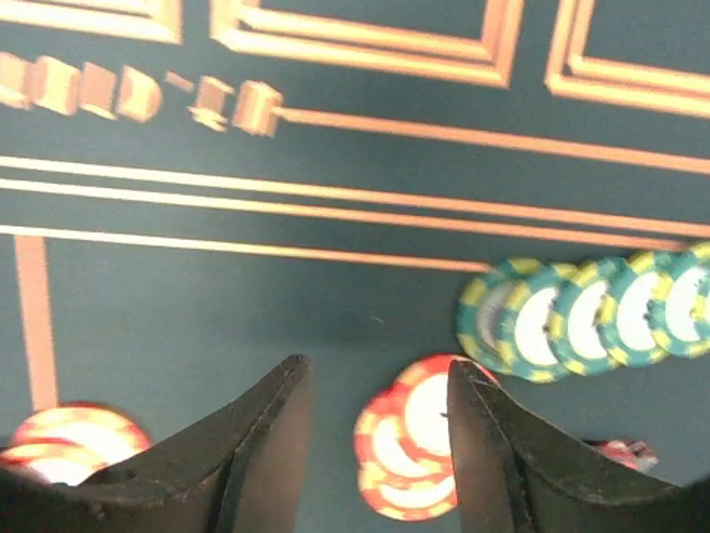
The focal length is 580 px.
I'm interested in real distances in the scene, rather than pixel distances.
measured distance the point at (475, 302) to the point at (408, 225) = 3 centimeters
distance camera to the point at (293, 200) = 17 centimeters
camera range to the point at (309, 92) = 16 centimeters
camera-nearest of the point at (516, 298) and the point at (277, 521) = the point at (277, 521)
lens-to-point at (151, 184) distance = 17 centimeters
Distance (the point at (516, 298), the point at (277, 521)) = 11 centimeters
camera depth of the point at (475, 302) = 18 centimeters
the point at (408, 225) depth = 18 centimeters
